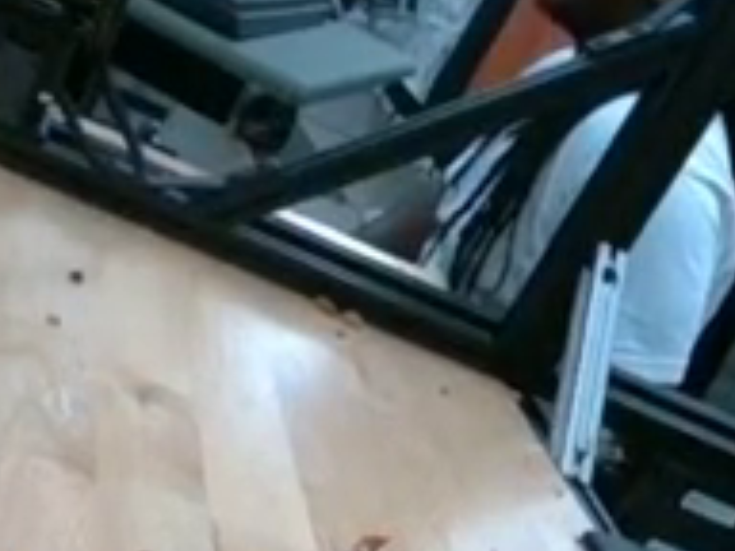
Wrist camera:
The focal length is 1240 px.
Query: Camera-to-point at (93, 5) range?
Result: about 68.4 cm
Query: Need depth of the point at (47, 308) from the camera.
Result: about 55.4 cm
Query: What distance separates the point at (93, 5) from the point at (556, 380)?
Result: about 36.9 cm
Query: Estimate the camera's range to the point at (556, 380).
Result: about 81.3 cm
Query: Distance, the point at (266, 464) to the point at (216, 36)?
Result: about 58.0 cm
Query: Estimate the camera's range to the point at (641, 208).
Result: about 78.8 cm
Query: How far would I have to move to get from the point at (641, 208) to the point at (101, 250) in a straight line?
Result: about 33.2 cm
